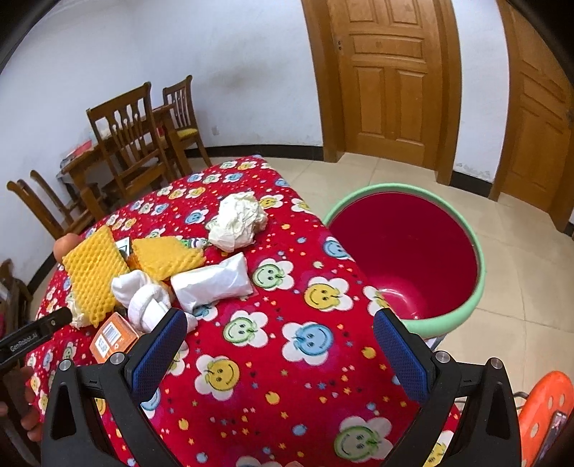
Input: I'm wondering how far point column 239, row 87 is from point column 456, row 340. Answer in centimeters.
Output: 213.1
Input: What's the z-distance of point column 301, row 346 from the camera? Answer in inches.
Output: 6.0
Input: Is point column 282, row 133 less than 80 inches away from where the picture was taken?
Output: Yes
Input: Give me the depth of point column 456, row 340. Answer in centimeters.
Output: 55.1
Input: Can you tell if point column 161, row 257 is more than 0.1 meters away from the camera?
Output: Yes
